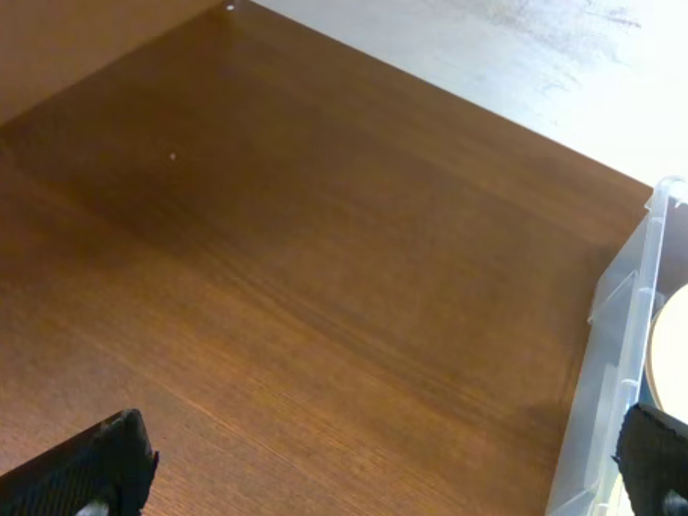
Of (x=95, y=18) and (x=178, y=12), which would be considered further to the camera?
(x=178, y=12)

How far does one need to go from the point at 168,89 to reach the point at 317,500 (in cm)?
49.4

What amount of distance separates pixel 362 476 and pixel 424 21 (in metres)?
0.548

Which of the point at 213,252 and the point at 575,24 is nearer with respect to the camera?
the point at 213,252

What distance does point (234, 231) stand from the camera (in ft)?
1.630

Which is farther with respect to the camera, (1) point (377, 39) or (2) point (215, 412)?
(1) point (377, 39)

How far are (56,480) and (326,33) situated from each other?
0.742 m

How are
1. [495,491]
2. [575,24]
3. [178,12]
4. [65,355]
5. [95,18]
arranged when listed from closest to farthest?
[495,491] → [65,355] → [575,24] → [95,18] → [178,12]

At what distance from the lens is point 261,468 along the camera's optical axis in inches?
14.59

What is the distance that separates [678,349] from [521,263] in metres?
0.167

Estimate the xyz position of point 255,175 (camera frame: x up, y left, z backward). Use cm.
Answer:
(8.9, 9.4, -54.2)

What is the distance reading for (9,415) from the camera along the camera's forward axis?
14.86 inches

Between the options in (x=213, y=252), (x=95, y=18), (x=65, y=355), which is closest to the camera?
(x=65, y=355)

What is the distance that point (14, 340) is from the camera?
411 mm

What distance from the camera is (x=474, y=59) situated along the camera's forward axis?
0.628 metres

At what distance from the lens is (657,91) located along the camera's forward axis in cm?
53.4

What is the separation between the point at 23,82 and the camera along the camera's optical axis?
0.552 m

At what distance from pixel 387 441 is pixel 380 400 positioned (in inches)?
1.33

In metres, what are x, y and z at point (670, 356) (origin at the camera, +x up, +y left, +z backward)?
(-0.090, -0.297, -0.417)

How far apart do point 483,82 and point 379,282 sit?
1.124 ft

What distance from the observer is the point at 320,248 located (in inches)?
19.50

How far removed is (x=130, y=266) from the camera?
0.462 m

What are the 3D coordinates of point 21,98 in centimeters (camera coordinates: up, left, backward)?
(17.1, 34.4, -55.8)
